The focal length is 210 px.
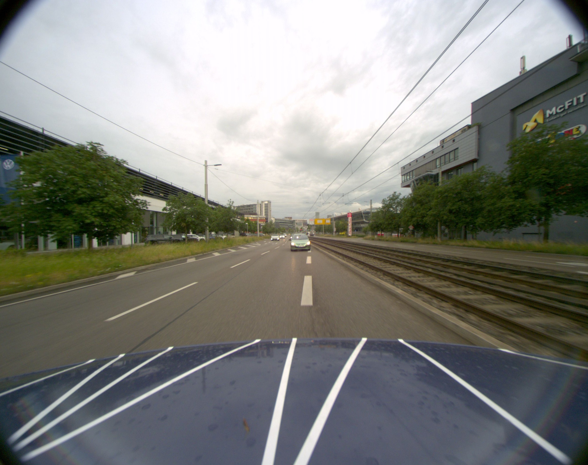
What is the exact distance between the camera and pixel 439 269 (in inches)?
351

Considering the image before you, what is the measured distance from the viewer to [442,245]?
2627cm

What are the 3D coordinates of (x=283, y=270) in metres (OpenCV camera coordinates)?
(-0.54, 1.61, 9.43)

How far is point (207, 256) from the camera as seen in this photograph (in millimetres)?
16655

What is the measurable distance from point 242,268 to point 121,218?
30.2ft

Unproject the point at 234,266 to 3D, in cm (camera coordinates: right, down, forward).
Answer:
(-323, 167, 1102)

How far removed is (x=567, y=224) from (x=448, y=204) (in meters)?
13.9

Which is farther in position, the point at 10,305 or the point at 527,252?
the point at 527,252

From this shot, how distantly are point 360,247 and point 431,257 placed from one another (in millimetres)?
8034

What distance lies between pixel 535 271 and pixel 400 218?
1387 inches

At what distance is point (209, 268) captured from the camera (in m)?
10.6

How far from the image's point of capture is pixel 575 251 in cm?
1407

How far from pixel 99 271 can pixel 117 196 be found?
5926 millimetres

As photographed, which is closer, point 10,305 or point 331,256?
point 10,305

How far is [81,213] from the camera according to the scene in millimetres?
10913

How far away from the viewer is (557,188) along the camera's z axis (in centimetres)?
2067

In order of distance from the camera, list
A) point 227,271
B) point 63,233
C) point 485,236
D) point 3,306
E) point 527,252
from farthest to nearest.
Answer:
point 485,236 > point 527,252 > point 63,233 > point 227,271 > point 3,306

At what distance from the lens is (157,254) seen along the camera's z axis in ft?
44.0

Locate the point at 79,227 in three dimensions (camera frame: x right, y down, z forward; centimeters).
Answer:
(-1187, -38, 1139)

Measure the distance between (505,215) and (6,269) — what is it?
32.2 metres

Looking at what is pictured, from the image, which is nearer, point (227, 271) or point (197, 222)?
point (227, 271)

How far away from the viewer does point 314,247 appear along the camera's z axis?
2092 centimetres

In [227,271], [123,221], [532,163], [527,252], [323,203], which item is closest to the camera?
[227,271]
